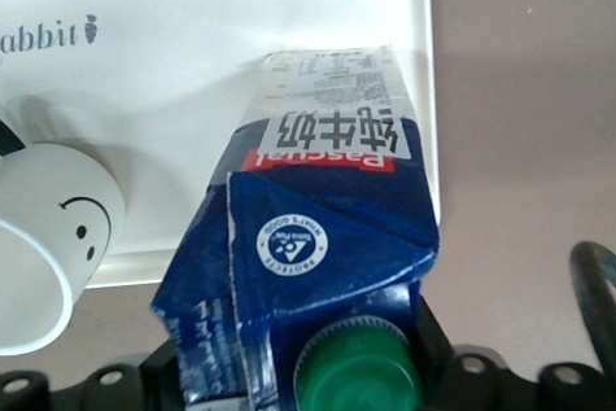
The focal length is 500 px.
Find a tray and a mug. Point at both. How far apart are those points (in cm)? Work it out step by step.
Tray: at (189, 1), depth ≈ 27.9 cm
Mug: at (11, 252), depth ≈ 29.4 cm
Gap across the image ≈ 18.2 cm
Depth gap = 29.4 - 27.9 = 1.5 cm
Straight-line distance = sqrt(gap across the image^2 + depth gap^2) = sqrt(18.2^2 + 1.5^2) = 18.3 cm
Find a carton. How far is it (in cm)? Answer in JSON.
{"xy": [311, 232], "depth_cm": 13.2}
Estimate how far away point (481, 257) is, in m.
0.36
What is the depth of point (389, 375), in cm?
11.7
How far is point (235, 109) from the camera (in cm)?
30.3
